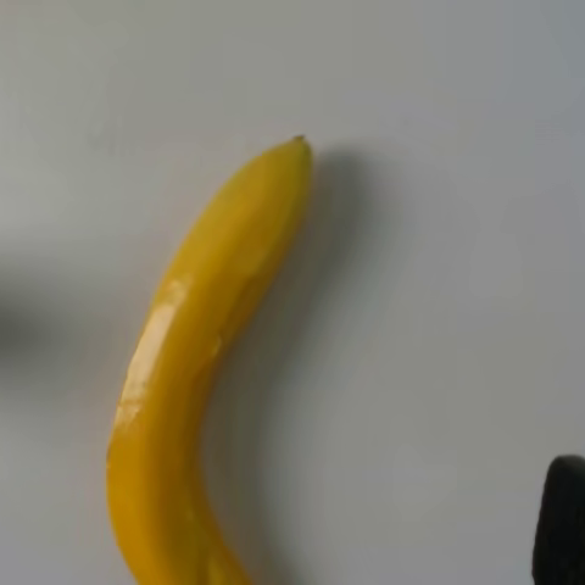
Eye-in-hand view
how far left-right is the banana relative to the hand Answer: Approximately 4 millimeters left.
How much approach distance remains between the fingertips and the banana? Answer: I'd say 139 millimeters.
